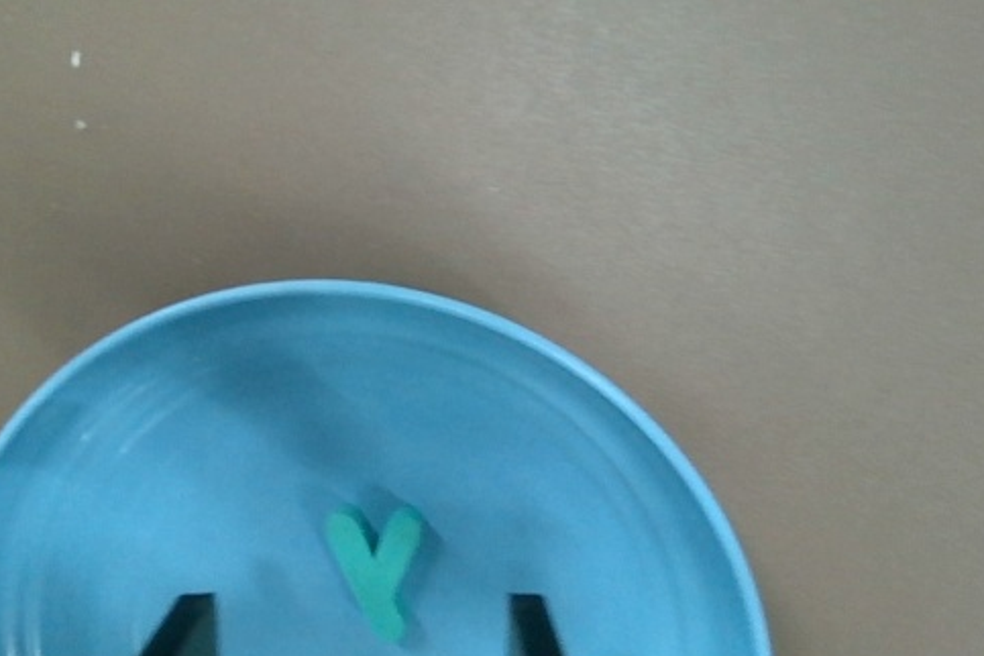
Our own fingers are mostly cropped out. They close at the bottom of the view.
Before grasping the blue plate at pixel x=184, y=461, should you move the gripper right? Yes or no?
No
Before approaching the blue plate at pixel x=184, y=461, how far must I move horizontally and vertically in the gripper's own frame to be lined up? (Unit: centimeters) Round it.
5 to the left / 3 up
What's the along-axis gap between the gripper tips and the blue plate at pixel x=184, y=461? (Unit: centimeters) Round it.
4
